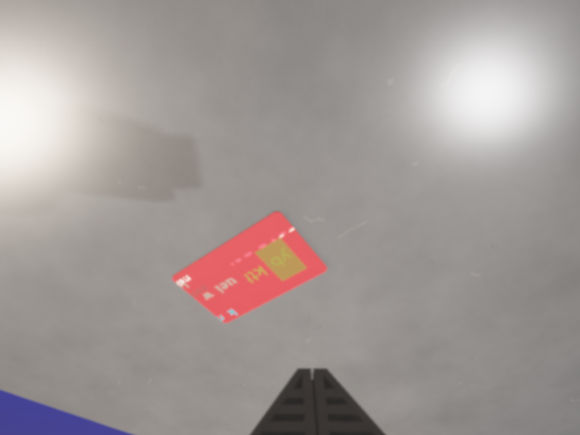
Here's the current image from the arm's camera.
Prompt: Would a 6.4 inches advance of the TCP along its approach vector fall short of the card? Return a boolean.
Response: False

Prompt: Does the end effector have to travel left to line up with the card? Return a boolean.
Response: True

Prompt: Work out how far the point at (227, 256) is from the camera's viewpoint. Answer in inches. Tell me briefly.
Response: Depth: 9.3 inches.

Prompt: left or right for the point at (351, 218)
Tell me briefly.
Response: Right for the point at (351, 218).

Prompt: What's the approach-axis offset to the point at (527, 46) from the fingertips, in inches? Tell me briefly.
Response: 4.2 inches ahead.

